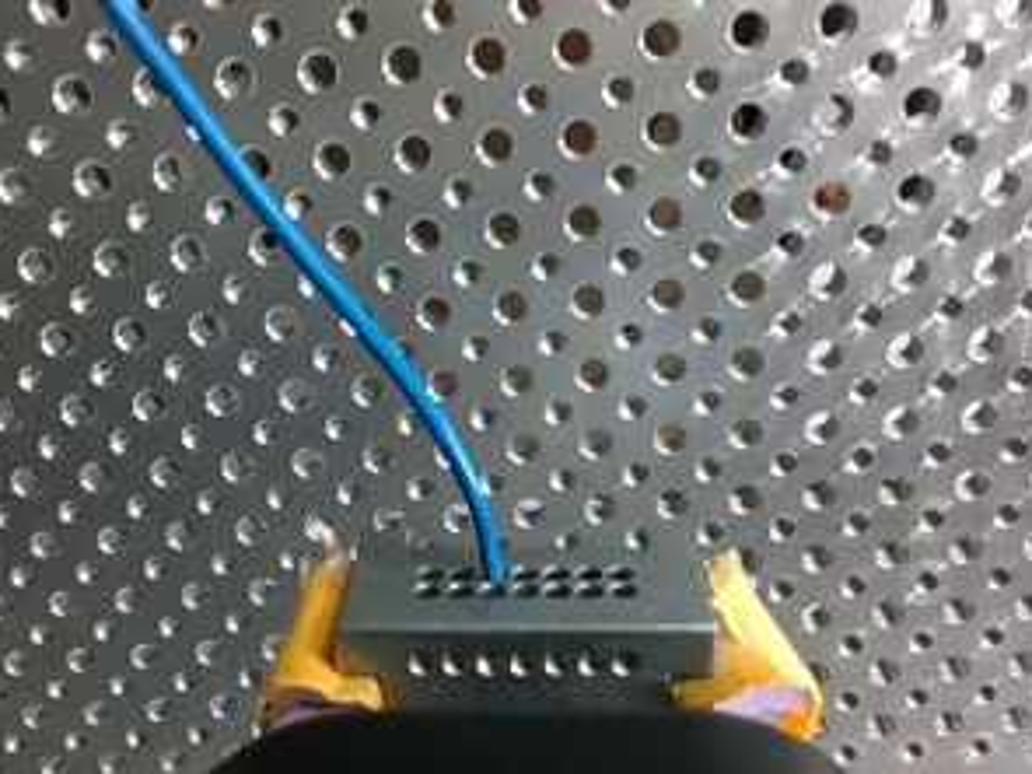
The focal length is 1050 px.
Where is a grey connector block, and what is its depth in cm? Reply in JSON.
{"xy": [571, 639], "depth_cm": 12.2}
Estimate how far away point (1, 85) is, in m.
0.255
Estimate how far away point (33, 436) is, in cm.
29.3
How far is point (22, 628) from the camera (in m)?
0.321
